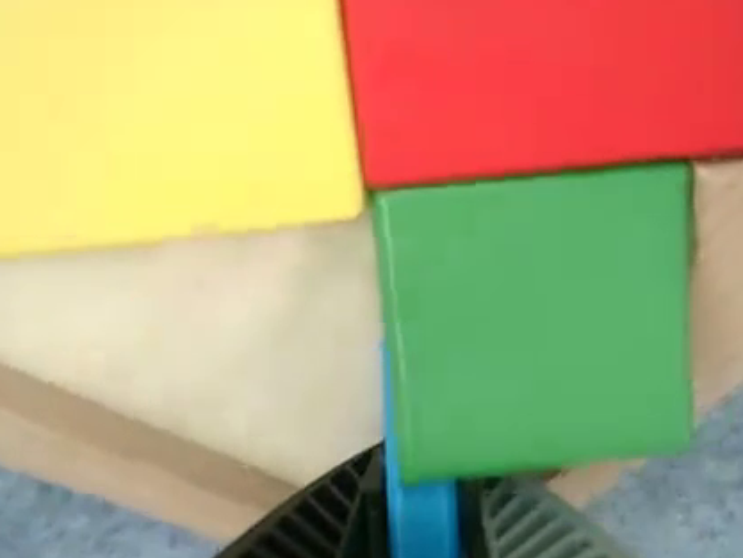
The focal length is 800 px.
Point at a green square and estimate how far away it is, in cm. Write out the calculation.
Pixel: (537, 325)
Edge pixels: (385, 340), (688, 310)
Size in the image = √((688 - 385)² + (340 - 310)²) = 304 px
Real size ≈ 3.6 cm
Distance from the camera = focal length × real size / size in the image = 800 × 3.6 / 304 = 9.5 cm
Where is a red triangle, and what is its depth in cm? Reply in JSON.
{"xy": [626, 31], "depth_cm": 7.8}
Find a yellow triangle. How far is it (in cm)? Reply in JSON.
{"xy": [111, 84], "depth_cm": 7.4}
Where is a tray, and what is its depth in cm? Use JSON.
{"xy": [129, 353], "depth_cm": 10.4}
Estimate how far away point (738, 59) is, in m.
0.08
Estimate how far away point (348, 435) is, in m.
0.12
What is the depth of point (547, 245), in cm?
9.1
